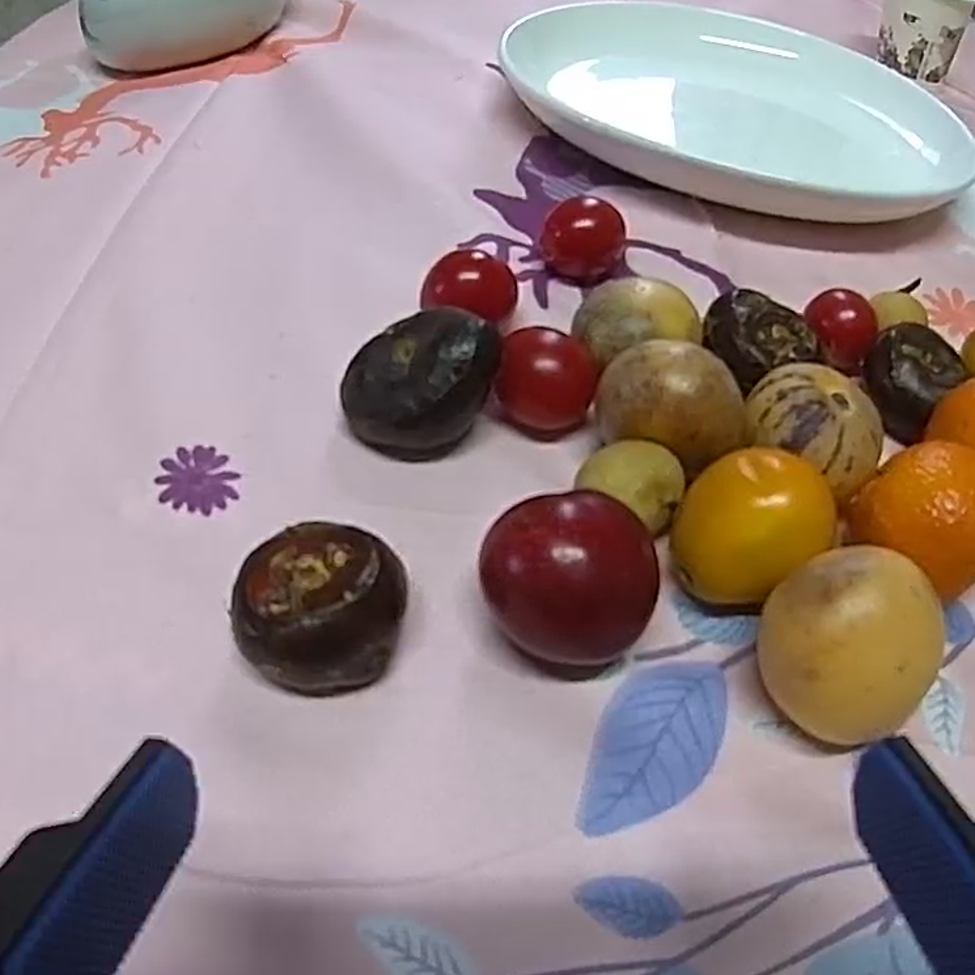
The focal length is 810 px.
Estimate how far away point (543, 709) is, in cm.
18.2
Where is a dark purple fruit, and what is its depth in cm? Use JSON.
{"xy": [322, 593], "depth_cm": 17.1}
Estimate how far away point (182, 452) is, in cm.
22.2
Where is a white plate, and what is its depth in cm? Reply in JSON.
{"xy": [729, 109], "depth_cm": 39.1}
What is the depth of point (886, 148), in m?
0.38
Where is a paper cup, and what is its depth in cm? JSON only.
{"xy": [925, 20], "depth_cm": 42.2}
